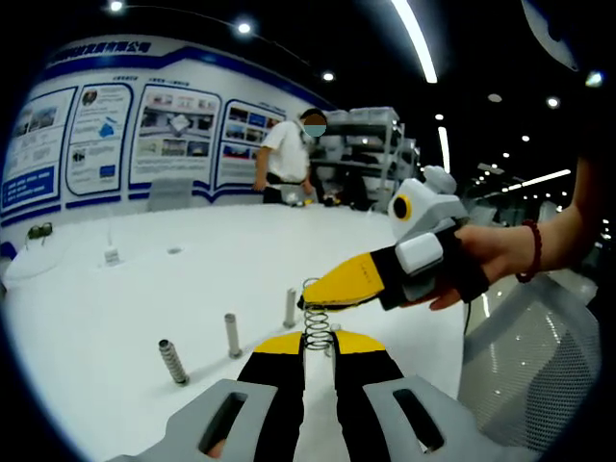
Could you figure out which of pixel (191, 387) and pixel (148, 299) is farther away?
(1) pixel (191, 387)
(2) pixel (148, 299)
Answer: 2
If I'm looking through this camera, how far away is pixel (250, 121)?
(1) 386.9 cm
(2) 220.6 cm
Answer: 2
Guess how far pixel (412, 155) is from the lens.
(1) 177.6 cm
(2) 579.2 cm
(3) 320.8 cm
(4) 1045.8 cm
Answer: 3
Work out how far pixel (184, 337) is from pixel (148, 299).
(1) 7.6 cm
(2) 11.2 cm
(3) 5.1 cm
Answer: 2
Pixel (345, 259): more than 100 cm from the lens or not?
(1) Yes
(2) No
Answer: 2
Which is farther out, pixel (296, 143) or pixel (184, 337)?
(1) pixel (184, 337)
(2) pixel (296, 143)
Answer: 2
